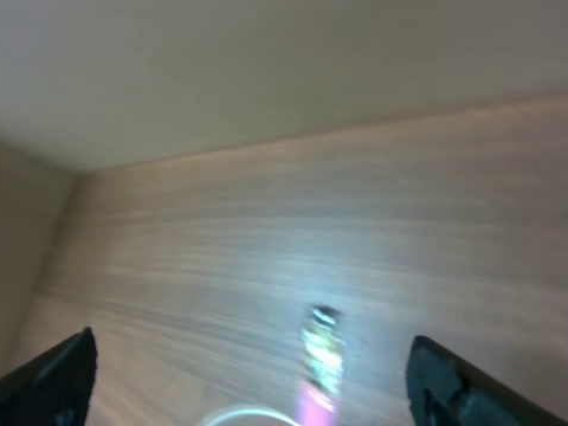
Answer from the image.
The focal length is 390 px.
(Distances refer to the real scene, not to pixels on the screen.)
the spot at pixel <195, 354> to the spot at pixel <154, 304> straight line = 11.2 centimetres.
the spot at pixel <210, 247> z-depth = 46.4 centimetres.
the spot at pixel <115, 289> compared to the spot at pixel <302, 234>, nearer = The spot at pixel <302, 234>.
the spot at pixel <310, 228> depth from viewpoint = 37.9 centimetres.
